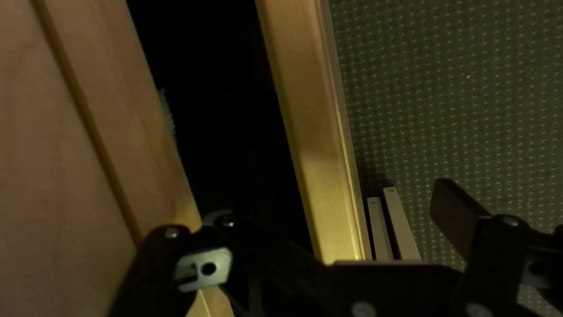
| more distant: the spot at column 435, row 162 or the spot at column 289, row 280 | The spot at column 435, row 162 |
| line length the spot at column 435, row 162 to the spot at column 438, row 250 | 27 centimetres |
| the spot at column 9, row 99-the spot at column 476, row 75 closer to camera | The spot at column 9, row 99 |
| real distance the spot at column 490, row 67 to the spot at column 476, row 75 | 3 centimetres |
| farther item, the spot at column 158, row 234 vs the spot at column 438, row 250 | The spot at column 438, row 250 |
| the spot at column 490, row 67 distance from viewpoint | 74 centimetres |
